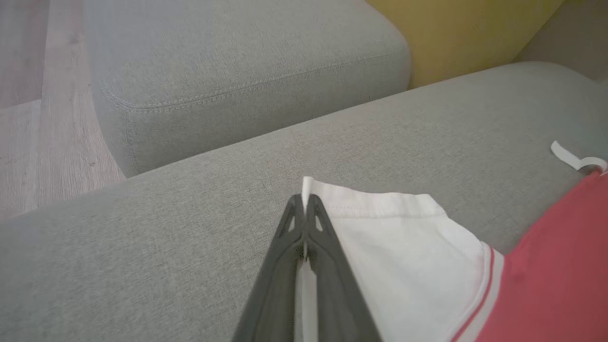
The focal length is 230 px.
The straight-line distance between the white sleeve seen at (403,247) and the spot at pixel (165,102) is 306 millimeters.
Of the spot at pixel (46,265) and the spot at pixel (526,76), the one sitting further away is the spot at pixel (526,76).
The spot at pixel (281,53) lies at roughly 340 millimeters from the camera.
The vector from the spot at pixel (558,132) to the spot at pixel (526,76) has a length of 163 millimeters.
Relative to the camera, the white sleeve seen at (403,247) sits at a depth of 160 millimeters.
